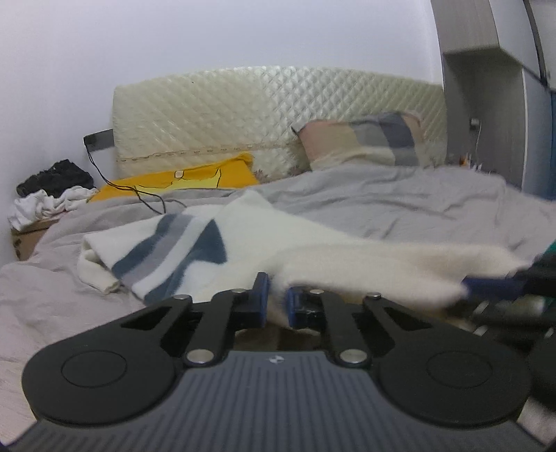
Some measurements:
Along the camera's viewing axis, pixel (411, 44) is 114.4 centimeters out.
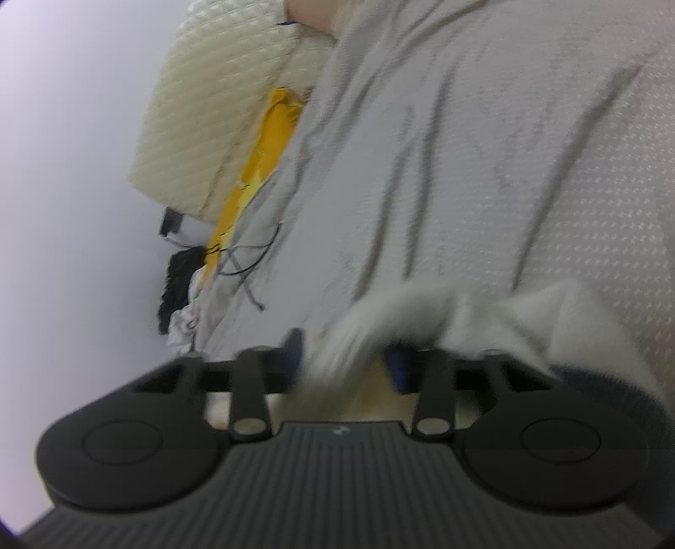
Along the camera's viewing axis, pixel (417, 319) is 10.9 centimeters out.
